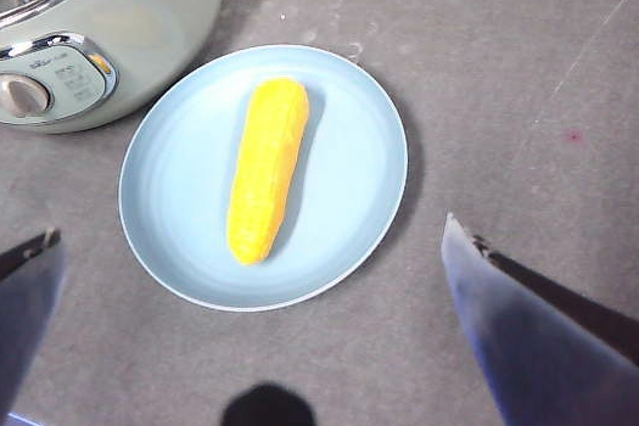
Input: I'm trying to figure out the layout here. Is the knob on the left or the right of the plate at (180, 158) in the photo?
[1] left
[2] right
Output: [1] left
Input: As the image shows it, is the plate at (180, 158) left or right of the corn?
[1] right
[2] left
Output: [2] left
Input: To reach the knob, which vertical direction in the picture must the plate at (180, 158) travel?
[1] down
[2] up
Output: [2] up
